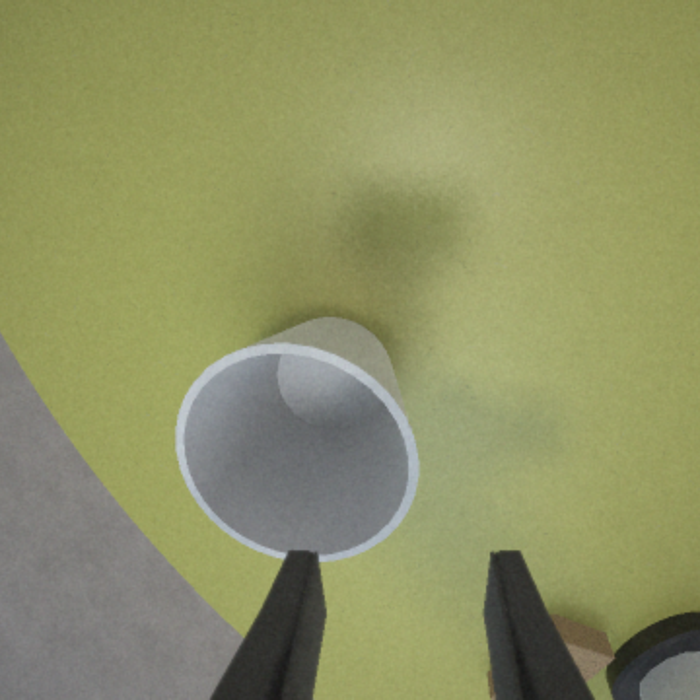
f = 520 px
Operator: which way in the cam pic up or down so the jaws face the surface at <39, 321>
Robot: up
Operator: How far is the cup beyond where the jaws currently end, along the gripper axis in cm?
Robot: 11.9
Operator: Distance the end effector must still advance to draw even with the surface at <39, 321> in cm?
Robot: 14.2
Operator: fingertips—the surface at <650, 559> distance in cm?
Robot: 22.8
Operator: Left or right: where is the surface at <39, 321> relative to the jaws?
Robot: left
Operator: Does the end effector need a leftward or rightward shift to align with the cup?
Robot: left
